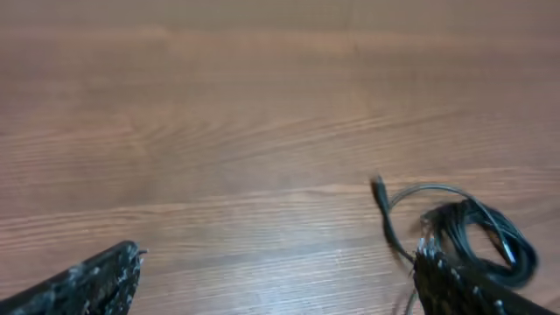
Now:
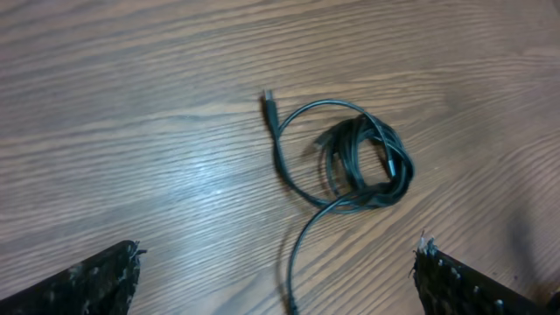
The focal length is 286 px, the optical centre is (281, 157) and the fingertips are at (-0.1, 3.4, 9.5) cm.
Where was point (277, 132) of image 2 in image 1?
[387, 209]
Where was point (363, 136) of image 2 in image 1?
[470, 219]
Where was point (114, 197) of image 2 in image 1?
[263, 242]
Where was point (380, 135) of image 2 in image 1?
[489, 219]
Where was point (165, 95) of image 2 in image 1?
[302, 177]
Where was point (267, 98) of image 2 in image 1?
[378, 182]
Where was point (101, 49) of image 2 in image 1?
[263, 147]
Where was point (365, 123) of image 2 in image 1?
[470, 207]
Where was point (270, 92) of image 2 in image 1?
[380, 178]
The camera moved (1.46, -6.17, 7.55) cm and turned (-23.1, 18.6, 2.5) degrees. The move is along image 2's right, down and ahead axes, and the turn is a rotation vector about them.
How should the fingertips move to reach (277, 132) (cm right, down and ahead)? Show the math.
Match in image 1: (387, 209)
Lens distortion: small
Without the rotation = (387, 209) rotated by (23.1, -18.6, -2.5) degrees = (289, 89)
Disparity in y = 89 - 132 = -43 px
Pixels from centre = 89 - 157 = -68 px
Depth = (focal length × move down - pixels from centre × move ahead) / disparity = (286 × (-6.17) - (-68) × 7.55) / (-43) = (-1764.62 - (-513.4)) / (-43) = -1251.22 / (-43) = 29.1 cm
Right of the camera = (x - centre x) × depth / focal length = (277 - 281) × 29.1 / 286 = -0.4 cm
Down from the camera = (y - centre y) × depth / focal length = (132 - 157) × 29.1 / 286 = -2.5 cm
Offset = (right, down, depth) - fingertips = (-0.4, -2.5, 29.1) - (-0.1, 3.4, 9.5) = (-0.3, -5.9, 19.6) cm
Between the fingers? no
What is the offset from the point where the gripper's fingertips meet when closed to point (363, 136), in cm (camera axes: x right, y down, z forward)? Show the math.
Match in image 1: (470, 219)
Lens distortion: small
Without the rotation = (470, 219) rotated by (23.1, -18.6, -2.5) degrees = (356, 95)
Disparity in y = 95 - 136 = -41 px
Pixels from centre = 95 - 157 = -62 px
Depth = (focal length × move down - pixels from centre × move ahead) / disparity = (286 × (-6.17) - (-62) × 7.55) / (-41) = (-1764.62 - (-468.1)) / (-41) = -1296.52 / (-41) = 31.6 cm
Right of the camera = (x - centre x) × depth / focal length = (363 - 281) × 31.6 / 286 = 9.1 cm
Down from the camera = (y - centre y) × depth / focal length = (136 - 157) × 31.6 / 286 = -2.3 cm
Offset = (right, down, depth) - fingertips = (9.1, -2.3, 31.6) - (-0.1, 3.4, 9.5) = (9.2, -5.7, 22.1) cm
Between the fingers? no
